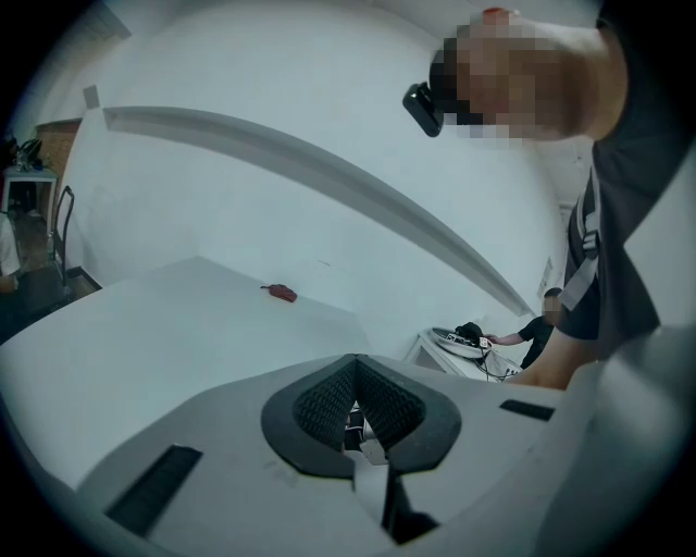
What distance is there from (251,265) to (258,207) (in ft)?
0.964

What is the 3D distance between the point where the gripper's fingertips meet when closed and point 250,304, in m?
0.652

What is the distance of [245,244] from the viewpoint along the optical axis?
730mm

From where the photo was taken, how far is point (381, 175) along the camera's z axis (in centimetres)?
65.5

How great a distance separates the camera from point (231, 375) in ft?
1.021

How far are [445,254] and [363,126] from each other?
796mm

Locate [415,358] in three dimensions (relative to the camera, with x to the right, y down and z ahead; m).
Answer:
(0.455, 0.561, 1.001)

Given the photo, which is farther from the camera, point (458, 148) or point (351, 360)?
point (458, 148)

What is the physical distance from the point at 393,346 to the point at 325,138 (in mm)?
1213

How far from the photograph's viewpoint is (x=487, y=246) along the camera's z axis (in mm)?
878

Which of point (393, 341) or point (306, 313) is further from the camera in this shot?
point (393, 341)

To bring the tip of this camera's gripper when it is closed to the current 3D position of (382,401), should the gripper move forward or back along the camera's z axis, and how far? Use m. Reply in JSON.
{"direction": "back", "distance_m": 0.034}

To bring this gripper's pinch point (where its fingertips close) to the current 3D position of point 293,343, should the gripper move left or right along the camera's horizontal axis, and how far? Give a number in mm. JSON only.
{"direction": "left", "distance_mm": 205}

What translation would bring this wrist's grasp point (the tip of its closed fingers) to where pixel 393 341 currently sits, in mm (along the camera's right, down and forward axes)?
(282, 374, 906)

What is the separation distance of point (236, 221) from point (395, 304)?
960 mm

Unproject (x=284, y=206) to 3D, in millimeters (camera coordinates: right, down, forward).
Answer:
(-305, -331, 712)

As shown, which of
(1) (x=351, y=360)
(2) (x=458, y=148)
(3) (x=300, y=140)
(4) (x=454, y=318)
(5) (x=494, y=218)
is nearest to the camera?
(1) (x=351, y=360)

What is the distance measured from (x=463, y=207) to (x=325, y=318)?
3.158ft

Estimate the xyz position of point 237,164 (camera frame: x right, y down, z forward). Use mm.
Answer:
(-536, -537, 611)

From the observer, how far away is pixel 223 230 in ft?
2.257

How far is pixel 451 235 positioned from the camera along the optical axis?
81.8 centimetres

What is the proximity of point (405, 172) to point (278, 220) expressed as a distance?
636 millimetres

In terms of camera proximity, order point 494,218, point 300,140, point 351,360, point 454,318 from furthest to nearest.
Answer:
1. point 454,318
2. point 494,218
3. point 300,140
4. point 351,360

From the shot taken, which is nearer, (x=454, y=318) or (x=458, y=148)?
(x=458, y=148)

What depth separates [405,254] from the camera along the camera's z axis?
0.852 m

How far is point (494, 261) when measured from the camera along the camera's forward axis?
3.029 feet

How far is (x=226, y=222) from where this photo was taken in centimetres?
68.1
